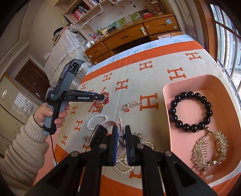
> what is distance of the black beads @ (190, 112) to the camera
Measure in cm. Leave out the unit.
13.9
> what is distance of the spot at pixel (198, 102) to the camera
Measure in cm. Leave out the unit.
13.7
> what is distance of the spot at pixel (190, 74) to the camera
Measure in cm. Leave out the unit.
17.8
